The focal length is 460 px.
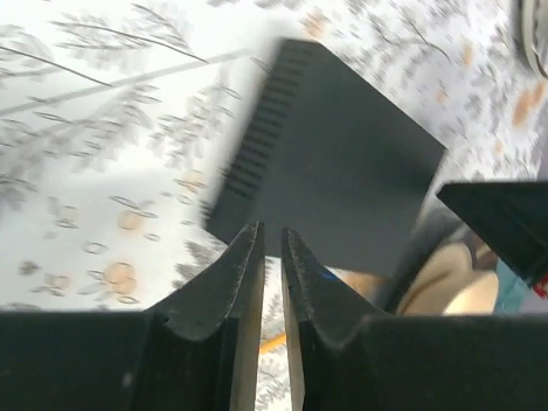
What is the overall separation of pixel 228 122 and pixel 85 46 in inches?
2.82

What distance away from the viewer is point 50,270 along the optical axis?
6.92 inches

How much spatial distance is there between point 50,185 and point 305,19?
0.139 meters

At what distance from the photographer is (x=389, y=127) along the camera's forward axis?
0.846 feet

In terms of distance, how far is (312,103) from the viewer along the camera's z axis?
0.210 meters

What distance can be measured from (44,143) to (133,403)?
0.476ft

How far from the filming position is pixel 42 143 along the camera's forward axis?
0.516ft

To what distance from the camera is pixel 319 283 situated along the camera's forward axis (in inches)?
3.77

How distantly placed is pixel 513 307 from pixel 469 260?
0.234 m

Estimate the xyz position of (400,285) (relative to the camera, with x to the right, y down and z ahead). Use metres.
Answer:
(0.106, 0.067, 0.386)

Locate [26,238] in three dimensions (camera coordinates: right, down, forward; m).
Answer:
(-0.089, 0.012, 0.165)

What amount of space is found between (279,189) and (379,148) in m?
0.076

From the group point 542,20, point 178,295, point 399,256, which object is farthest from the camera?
point 542,20

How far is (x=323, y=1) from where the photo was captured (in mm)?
224

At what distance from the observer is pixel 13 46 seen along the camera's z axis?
14.1cm

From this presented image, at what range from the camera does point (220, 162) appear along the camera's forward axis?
0.214 meters

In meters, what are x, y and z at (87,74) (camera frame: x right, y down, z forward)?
(-0.066, -0.046, 0.159)

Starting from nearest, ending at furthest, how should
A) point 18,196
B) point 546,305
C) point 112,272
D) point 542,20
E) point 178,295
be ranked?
point 178,295, point 18,196, point 112,272, point 542,20, point 546,305

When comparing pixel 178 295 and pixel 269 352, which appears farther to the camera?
pixel 269 352

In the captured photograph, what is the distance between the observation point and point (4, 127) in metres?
0.147

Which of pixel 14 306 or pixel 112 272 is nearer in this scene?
pixel 14 306

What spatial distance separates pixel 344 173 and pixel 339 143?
0.019 meters

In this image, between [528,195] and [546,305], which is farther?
[546,305]
